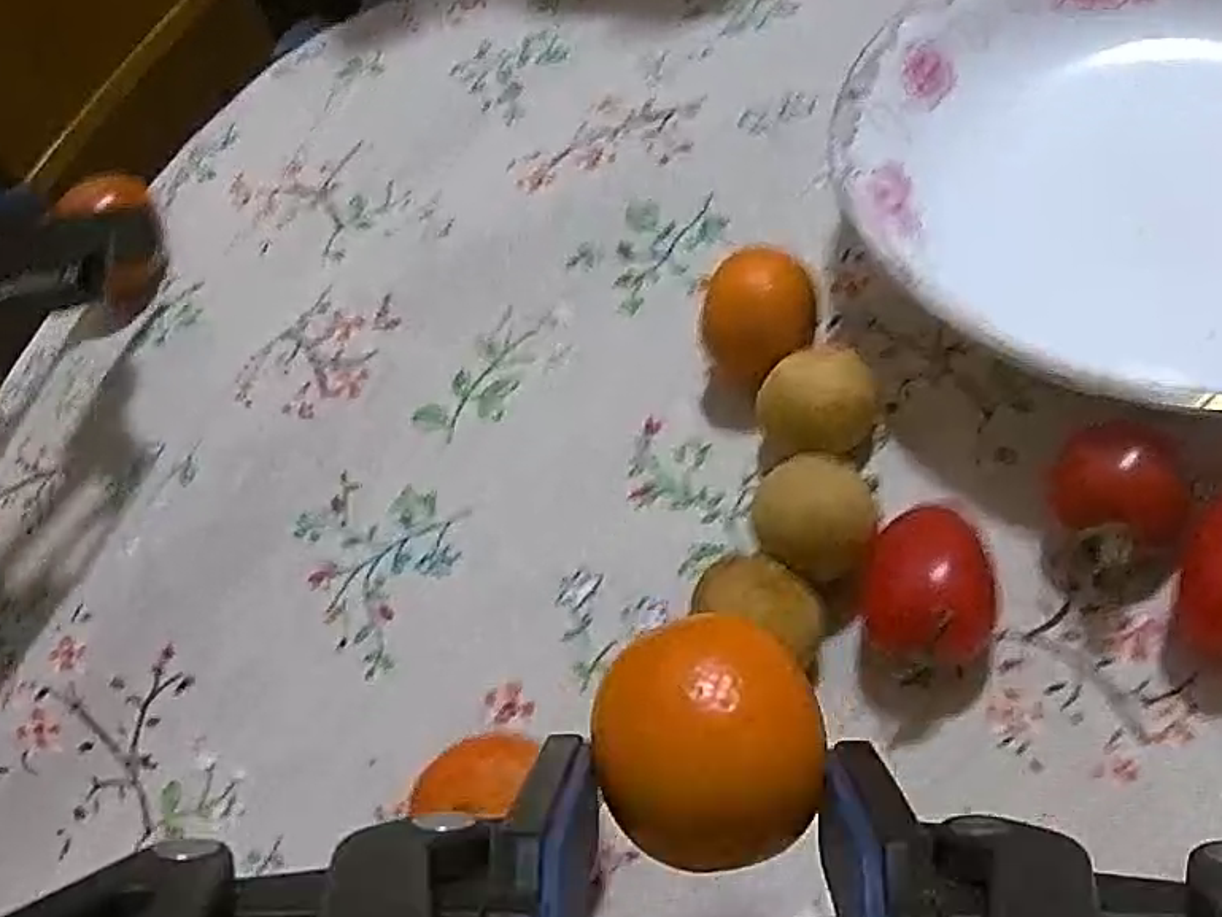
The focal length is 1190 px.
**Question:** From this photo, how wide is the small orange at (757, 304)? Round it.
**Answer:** ~0.03m

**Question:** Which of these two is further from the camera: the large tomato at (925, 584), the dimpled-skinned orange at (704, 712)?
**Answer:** the large tomato

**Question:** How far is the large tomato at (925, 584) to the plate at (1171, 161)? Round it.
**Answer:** ~0.15m

